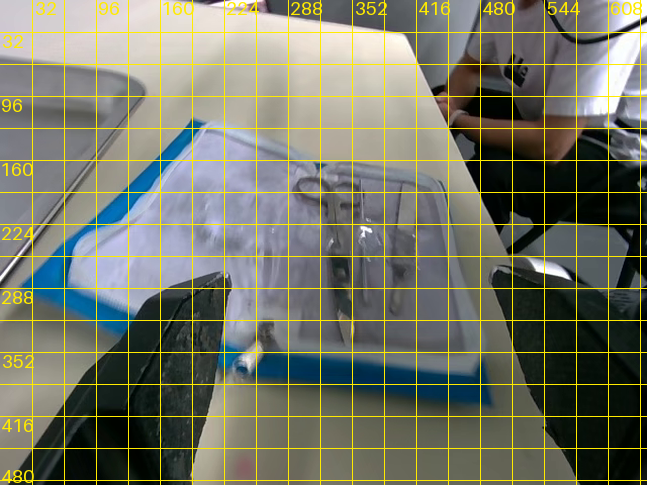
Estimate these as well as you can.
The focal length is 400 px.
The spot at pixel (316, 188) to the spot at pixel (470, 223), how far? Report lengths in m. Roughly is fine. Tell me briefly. About 0.10 metres, straight-line.
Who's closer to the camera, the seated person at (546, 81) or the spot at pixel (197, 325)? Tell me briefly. It looks like the spot at pixel (197, 325) is nearer.
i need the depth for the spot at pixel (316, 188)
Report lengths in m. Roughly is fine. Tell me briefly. Approximately 0.25 metres.
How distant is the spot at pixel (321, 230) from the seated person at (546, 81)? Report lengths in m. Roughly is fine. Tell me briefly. Estimated: 0.87 metres.
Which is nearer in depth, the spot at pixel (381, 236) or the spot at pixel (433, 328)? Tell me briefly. The spot at pixel (433, 328) is closer to the camera.
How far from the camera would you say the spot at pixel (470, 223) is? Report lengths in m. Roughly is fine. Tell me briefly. Roughly 0.25 metres.
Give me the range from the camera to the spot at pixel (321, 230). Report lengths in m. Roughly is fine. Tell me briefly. About 0.22 metres from the camera.
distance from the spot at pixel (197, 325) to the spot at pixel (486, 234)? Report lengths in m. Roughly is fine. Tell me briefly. approx 0.21 metres
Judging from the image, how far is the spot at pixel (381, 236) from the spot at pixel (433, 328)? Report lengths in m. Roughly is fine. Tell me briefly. Close to 0.06 metres.
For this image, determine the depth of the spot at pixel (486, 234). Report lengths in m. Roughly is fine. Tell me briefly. 0.24 metres or so.
